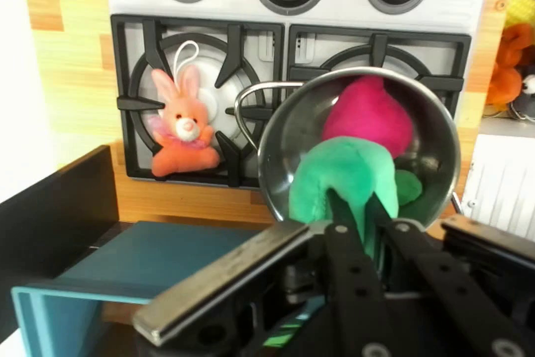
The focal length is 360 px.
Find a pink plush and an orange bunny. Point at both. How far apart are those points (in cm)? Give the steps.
Pink plush: at (365, 116), depth ≈ 23.8 cm
Orange bunny: at (183, 128), depth ≈ 28.3 cm
Gap across the image ≈ 13.4 cm
Depth gap = 28.3 - 23.8 = 4.5 cm
Total distance = √(gap across the image² + depth gap²) = √(13.4² + 4.5²) = 14.1 cm
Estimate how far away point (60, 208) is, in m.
0.30
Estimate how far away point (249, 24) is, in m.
0.29
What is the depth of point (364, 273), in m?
0.10
